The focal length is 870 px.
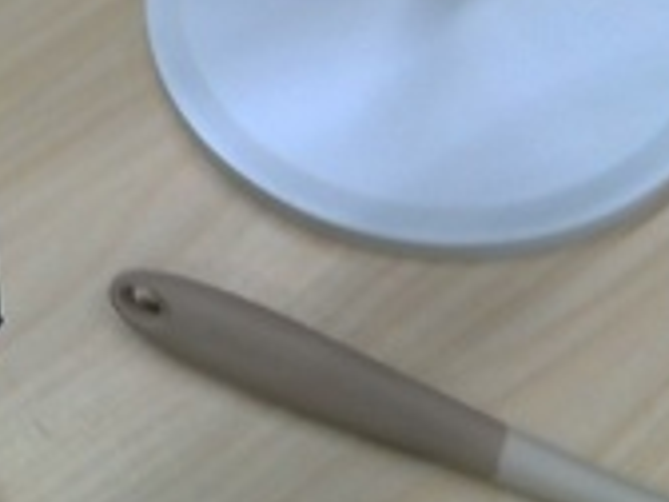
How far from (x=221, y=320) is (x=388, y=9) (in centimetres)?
12.3

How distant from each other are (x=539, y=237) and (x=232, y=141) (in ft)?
0.323

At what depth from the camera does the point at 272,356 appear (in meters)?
0.240

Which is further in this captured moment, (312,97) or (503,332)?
(312,97)

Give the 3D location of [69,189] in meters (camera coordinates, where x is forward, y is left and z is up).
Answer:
(0.278, 0.087, 0.020)

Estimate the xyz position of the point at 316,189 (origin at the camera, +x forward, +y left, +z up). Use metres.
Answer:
(0.265, 0.006, 0.019)

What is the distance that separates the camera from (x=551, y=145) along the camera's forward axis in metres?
0.270

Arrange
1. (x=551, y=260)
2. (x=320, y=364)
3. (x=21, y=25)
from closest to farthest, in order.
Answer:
(x=320, y=364) < (x=551, y=260) < (x=21, y=25)

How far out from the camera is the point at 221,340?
0.242m

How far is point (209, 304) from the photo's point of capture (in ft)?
0.800

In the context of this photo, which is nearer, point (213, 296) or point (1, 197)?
point (213, 296)

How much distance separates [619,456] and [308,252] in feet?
0.342

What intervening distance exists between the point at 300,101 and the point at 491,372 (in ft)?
0.338

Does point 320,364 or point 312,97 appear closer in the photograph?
point 320,364

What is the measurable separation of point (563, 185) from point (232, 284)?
0.105 m

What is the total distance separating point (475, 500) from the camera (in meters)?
0.241

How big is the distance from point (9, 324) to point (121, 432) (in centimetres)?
5.0

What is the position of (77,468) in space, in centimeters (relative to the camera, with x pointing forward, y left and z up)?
(24.5, 7.3, -6.1)

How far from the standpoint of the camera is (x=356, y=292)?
263 millimetres

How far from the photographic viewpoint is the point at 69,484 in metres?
0.244

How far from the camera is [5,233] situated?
10.75 inches

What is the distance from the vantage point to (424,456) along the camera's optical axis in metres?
0.245

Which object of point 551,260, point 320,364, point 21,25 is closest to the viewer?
point 320,364
